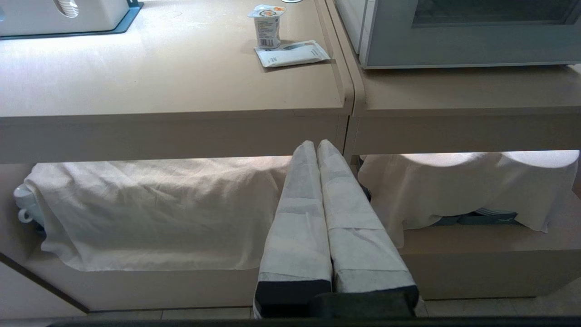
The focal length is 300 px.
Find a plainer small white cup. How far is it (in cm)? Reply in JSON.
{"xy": [267, 14], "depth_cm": 52.4}
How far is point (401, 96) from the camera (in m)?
0.45
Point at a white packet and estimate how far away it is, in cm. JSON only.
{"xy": [301, 52], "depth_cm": 53.0}
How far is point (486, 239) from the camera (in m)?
0.82
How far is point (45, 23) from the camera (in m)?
0.60
